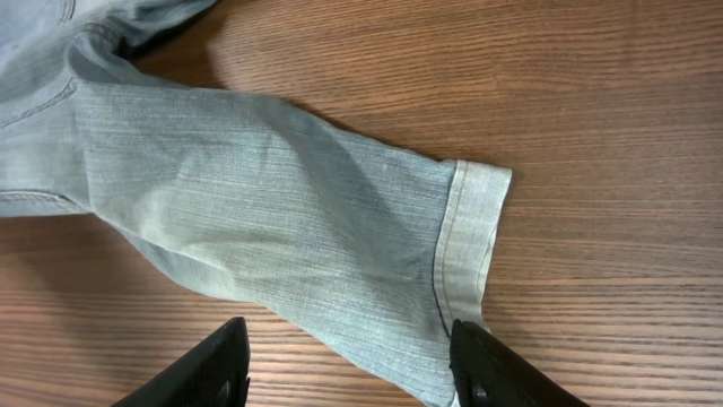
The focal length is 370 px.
- How much farther forward along the gripper's axis is the denim than the fingertips?
- 13.9 centimetres
- Should the hand be moved left or right to match up with the denim?
- left
